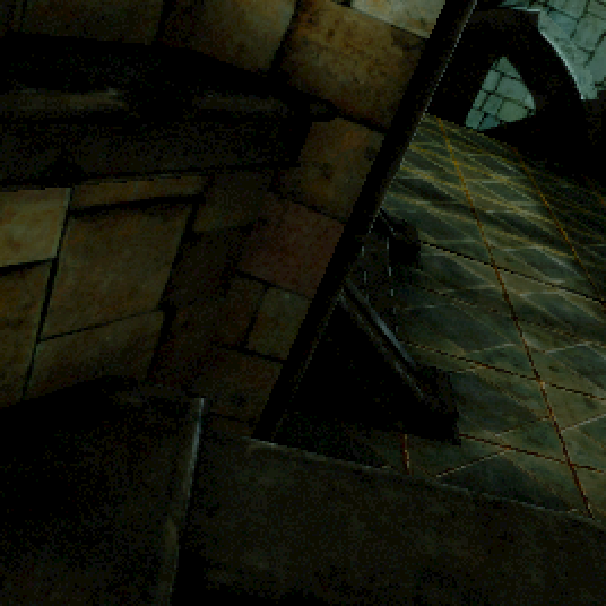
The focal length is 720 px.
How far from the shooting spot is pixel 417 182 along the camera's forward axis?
8.87m

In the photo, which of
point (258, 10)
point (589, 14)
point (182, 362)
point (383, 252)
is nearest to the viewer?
point (258, 10)

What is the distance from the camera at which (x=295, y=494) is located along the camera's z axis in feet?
10.0

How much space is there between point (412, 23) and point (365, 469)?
1.92m

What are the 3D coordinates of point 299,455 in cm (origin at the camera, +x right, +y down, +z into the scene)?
(1, 65, 324)

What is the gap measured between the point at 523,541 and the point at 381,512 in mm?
693

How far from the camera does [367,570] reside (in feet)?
9.44

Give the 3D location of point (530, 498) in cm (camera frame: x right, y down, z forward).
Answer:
(159, 134, 495)

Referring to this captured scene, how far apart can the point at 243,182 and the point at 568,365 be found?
4658mm

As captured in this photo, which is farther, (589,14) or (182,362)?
(589,14)

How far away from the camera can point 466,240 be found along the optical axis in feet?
26.2

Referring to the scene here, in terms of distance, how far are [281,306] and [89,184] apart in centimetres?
127

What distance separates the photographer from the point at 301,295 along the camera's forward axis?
11.1 feet

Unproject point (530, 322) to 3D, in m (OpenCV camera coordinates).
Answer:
(2.28, 0.19, 6.97)

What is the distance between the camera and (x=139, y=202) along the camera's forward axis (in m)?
2.63

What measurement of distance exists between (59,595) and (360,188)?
1.79 meters

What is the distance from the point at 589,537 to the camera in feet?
11.2

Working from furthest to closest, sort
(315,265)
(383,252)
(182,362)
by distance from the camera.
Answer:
(383,252) > (182,362) > (315,265)

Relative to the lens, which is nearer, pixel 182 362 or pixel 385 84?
pixel 385 84

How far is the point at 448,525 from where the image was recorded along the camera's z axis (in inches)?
125

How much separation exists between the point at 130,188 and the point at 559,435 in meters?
4.30

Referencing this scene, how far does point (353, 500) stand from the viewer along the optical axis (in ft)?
10.3
